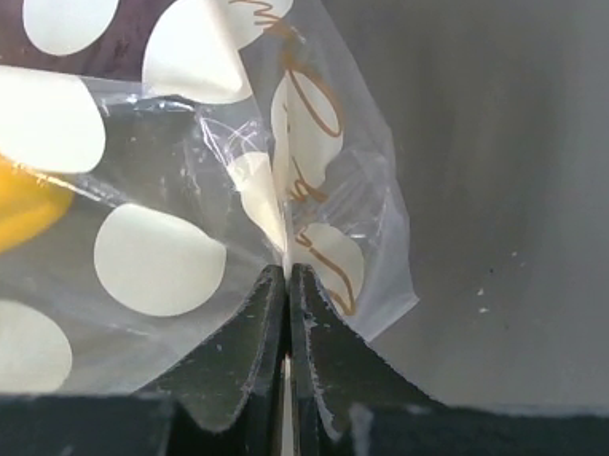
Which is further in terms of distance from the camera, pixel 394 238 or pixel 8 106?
pixel 394 238

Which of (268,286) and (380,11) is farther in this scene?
(380,11)

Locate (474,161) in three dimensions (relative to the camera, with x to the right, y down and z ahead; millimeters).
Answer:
(50, -20, 184)

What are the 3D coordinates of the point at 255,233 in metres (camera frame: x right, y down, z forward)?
(-0.010, 0.001, 0.132)

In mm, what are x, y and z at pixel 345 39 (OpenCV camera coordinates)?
(13, -61, 198)

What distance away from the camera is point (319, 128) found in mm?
150

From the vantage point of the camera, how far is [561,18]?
0.564 feet

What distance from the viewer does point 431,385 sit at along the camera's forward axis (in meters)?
0.193

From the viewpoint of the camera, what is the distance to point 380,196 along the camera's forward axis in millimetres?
171

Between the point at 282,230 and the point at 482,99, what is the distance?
8.5 cm

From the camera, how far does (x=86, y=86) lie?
0.415 ft

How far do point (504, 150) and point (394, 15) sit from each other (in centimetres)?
5.4

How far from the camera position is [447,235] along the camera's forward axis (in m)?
0.189

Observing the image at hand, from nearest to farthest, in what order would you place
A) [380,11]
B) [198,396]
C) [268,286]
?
[198,396] < [268,286] < [380,11]

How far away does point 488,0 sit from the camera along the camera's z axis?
18.0 cm

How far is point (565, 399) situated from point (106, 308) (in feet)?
0.417

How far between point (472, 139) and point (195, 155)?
0.091 m

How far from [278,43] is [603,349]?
0.396ft

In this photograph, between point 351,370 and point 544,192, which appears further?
point 544,192

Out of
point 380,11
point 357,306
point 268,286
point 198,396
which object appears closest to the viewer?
point 198,396

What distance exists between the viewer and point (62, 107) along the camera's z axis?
128mm

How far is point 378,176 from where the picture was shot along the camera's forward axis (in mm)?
175

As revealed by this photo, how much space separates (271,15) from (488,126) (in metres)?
0.077
